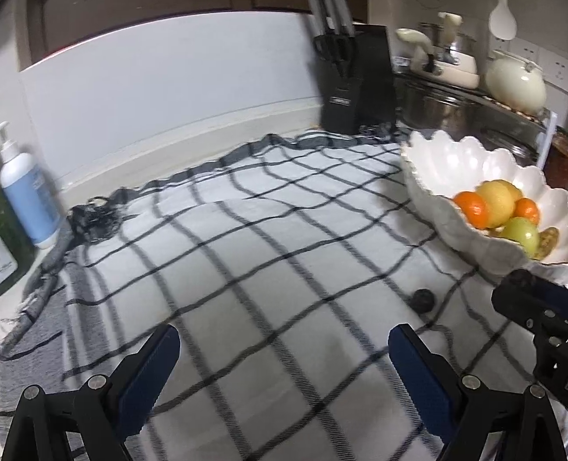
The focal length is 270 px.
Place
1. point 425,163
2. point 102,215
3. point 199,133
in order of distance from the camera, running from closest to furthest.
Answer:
point 102,215
point 425,163
point 199,133

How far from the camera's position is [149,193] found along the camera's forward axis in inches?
13.14

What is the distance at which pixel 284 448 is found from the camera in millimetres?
117

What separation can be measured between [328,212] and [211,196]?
0.468ft

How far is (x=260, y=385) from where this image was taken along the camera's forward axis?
0.15 metres

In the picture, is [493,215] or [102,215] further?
[102,215]

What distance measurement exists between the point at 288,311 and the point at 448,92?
1.914 ft

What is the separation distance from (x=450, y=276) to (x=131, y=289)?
29.5 cm

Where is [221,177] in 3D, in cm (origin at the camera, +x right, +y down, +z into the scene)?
(-8.3, -7.2, 35.3)

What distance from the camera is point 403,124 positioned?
1.948ft

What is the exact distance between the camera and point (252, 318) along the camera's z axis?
193 mm

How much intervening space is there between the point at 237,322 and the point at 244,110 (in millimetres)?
388

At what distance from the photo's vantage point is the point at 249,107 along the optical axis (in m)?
0.45

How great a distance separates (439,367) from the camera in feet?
0.23

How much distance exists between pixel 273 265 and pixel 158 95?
0.32 metres

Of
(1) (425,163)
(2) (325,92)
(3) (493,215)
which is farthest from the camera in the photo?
(2) (325,92)

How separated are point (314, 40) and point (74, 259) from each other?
494 mm

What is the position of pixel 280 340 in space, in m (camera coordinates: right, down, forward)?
(-0.003, 0.077, 0.178)

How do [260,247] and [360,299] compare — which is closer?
[360,299]

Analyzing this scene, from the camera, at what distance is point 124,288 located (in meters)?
0.22

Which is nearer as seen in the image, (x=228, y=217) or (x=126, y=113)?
(x=228, y=217)

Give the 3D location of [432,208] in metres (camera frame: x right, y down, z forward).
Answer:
(0.133, -0.022, 0.215)

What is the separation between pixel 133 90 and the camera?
0.32 m
